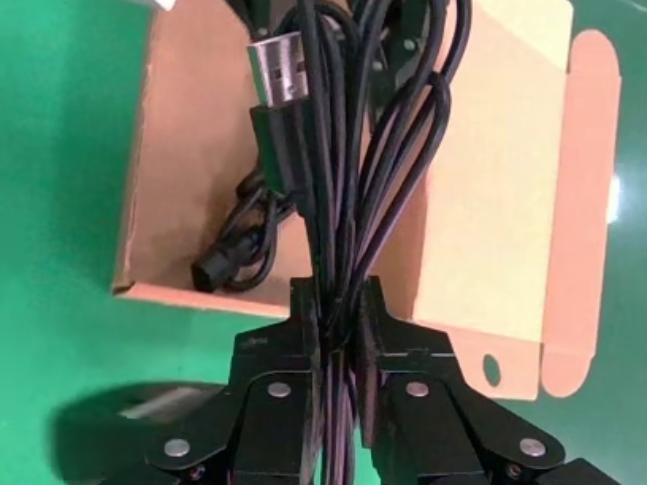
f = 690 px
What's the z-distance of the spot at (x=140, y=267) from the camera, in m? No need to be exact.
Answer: 0.40 m.
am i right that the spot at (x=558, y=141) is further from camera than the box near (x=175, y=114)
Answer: Yep.
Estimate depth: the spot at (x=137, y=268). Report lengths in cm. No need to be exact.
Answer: 40 cm.
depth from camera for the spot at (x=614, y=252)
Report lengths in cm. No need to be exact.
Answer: 57 cm.
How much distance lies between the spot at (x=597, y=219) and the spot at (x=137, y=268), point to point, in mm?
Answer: 349 mm.
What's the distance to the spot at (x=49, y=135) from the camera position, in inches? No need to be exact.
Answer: 15 in.
